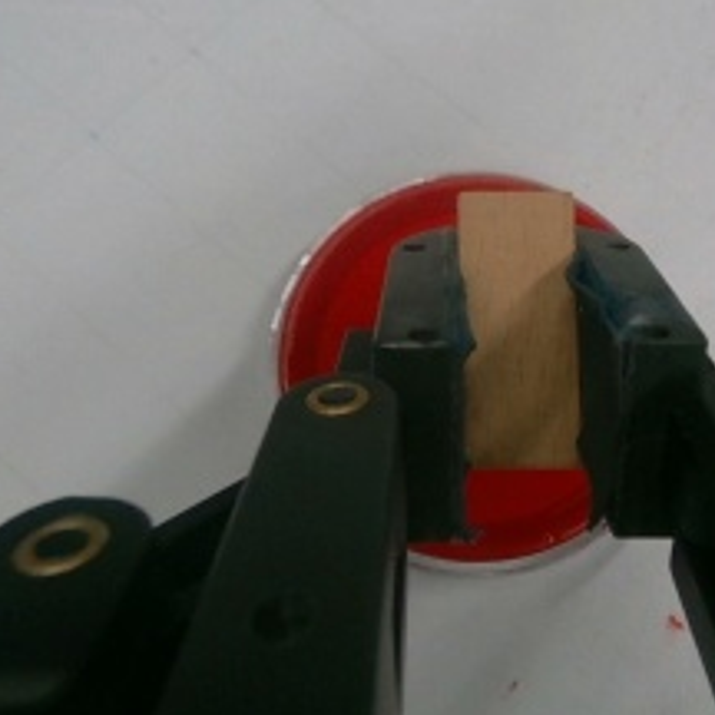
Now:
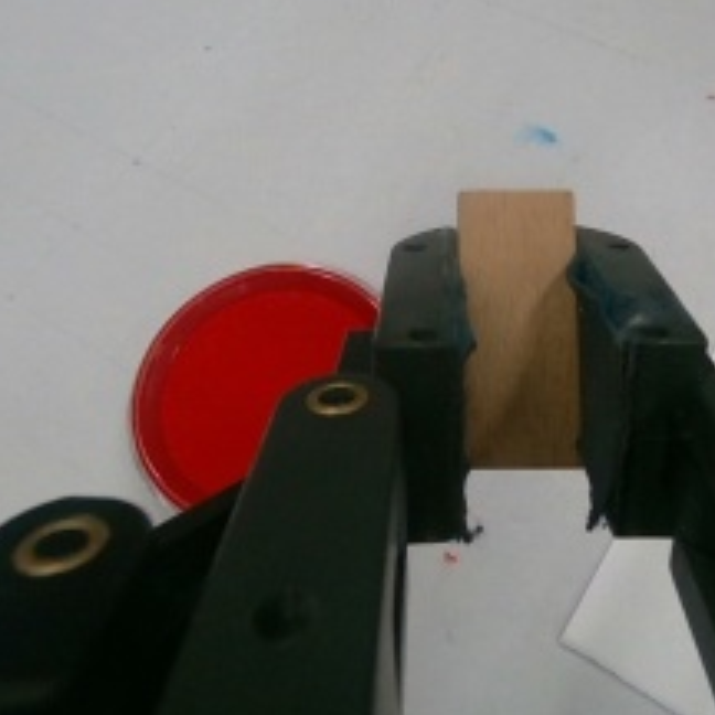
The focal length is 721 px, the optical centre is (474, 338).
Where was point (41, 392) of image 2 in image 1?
[131, 283]
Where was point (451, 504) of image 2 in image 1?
on the gripper
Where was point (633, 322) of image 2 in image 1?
on the gripper
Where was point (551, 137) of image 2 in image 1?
out of view
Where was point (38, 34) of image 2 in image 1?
out of view
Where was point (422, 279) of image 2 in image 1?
on the gripper
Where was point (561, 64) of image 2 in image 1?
out of view
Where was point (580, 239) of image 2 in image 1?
on the gripper
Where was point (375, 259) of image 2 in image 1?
[609, 192]
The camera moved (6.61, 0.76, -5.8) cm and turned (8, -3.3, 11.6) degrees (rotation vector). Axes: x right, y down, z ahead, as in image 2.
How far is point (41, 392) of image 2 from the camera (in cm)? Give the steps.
Match in image 1: (131, 283)
Lens distortion: small
With the camera's turn undone = (131, 283) rotated by (-8, 3.3, -11.6) degrees = (185, 448)
Disparity in x = 185 − 41 = 144 px
Pixels from centre = 185 − 474 = -289 px
Depth = (focal length × move right − pixels from centre × move ahead) ÷ disparity = (721 × 6.61 − (-289) × (-5.8)) ÷ 144 = (4765.81 − 1676.2) ÷ 144 = 3089.61 ÷ 144 = 21.5 cm
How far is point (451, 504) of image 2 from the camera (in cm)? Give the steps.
Match in image 1: it moves with the camera, so can't triangulate
Estimated depth ≈ 8.6 cm
